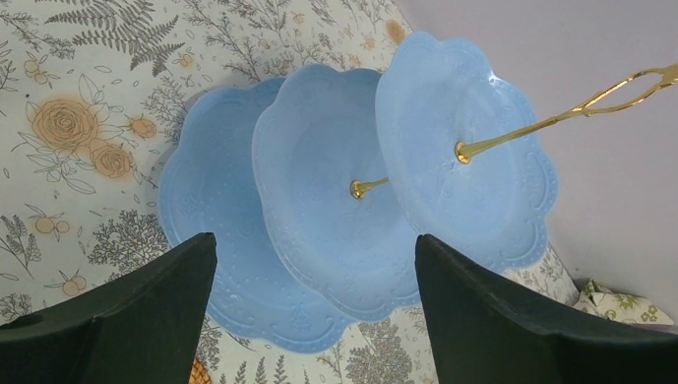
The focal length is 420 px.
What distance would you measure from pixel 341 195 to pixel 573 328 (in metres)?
0.260

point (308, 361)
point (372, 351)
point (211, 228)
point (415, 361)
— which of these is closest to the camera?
point (211, 228)

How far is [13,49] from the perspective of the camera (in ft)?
0.971

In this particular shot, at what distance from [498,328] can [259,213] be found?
32.7 cm

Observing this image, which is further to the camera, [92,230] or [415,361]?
[415,361]

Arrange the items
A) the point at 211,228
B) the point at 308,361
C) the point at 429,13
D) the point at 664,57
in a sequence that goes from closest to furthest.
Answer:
the point at 211,228 < the point at 308,361 < the point at 664,57 < the point at 429,13

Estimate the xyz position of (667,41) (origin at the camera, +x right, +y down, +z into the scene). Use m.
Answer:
(0.390, -0.178, 0.513)

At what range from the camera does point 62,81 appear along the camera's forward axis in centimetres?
31.3

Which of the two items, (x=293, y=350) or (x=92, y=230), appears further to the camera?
(x=293, y=350)

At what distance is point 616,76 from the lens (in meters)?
0.563

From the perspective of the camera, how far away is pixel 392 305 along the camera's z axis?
1.051 feet

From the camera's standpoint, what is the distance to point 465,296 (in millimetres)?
101

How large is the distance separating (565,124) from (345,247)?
18.92 inches

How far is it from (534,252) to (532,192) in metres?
0.045

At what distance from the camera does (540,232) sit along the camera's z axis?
0.277 metres

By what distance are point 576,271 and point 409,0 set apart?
575mm

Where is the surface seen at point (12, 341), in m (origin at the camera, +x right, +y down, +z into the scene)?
(-0.044, 0.020, 0.055)

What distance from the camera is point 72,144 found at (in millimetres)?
307

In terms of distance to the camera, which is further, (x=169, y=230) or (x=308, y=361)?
(x=308, y=361)

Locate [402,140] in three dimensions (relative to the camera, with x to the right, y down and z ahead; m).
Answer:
(0.035, -0.028, 0.235)

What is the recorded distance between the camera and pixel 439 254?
0.406ft

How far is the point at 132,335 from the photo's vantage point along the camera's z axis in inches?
3.31

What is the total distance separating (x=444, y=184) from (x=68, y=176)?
0.265 m
